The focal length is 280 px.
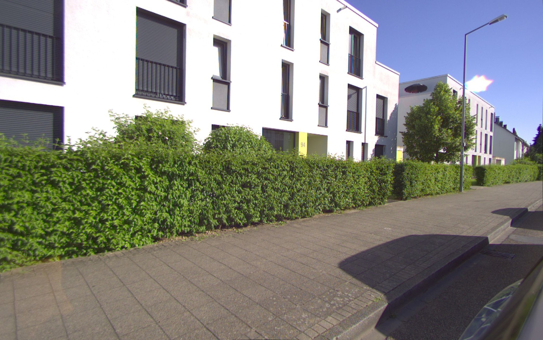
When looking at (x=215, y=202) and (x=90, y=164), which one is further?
(x=215, y=202)

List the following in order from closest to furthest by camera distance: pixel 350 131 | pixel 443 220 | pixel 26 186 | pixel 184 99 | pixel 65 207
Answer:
pixel 26 186, pixel 65 207, pixel 443 220, pixel 184 99, pixel 350 131

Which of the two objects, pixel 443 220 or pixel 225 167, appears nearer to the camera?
pixel 225 167

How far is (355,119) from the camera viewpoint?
1520 cm

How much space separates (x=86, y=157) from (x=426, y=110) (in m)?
18.5

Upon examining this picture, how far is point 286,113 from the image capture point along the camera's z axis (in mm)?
11785

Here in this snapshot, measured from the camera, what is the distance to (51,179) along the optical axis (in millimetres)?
3659

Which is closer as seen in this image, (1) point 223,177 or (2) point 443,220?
(1) point 223,177

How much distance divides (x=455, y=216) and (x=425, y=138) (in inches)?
421

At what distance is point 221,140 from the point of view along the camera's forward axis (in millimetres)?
6780

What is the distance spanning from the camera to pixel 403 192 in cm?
1104

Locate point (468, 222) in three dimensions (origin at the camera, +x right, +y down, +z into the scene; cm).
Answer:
(499, 134, 697)

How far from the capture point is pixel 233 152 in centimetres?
580

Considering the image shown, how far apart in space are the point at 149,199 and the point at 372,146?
14.1 m

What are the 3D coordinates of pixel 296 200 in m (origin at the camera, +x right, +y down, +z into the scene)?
(0.68, 0.77, 6.72)

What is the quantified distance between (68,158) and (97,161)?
0.34 metres

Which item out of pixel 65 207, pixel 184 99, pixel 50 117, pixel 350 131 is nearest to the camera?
pixel 65 207

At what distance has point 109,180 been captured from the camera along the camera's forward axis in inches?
158

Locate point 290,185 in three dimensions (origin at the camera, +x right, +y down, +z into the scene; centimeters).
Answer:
(54, 41, 662)

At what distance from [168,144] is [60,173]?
1.55 m

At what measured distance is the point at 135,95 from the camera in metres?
7.69

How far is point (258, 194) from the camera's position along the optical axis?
5909mm

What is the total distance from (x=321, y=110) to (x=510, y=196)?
961 centimetres
